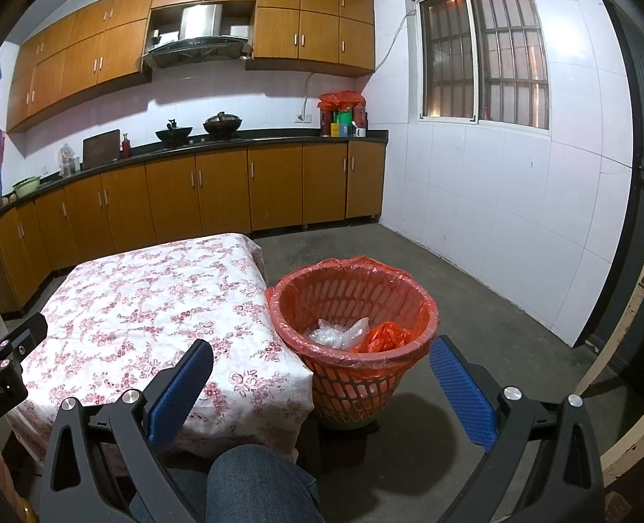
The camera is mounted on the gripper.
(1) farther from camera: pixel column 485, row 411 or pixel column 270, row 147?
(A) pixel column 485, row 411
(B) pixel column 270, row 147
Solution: (B)
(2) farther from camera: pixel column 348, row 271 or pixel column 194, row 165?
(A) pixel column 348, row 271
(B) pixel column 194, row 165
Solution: (B)
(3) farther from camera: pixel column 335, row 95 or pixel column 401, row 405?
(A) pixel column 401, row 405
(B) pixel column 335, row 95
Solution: (B)
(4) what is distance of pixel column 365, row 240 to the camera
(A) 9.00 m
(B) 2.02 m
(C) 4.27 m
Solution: (B)
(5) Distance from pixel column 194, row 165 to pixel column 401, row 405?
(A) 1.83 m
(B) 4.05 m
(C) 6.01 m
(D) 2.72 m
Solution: (A)
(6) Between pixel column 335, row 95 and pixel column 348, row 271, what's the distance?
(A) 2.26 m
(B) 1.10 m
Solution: (A)
